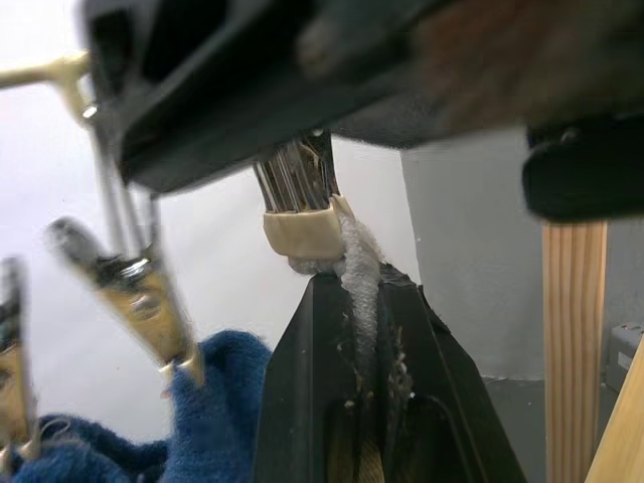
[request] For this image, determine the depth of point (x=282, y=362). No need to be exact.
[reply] 7 cm
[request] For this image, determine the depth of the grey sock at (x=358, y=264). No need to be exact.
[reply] 8 cm
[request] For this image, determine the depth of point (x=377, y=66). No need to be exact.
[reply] 5 cm
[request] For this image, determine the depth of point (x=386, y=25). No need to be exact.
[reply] 5 cm
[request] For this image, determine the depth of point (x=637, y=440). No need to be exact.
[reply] 23 cm
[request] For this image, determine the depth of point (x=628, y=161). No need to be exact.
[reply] 6 cm
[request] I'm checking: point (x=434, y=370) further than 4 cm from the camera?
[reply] yes
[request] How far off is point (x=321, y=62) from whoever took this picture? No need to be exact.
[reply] 5 cm
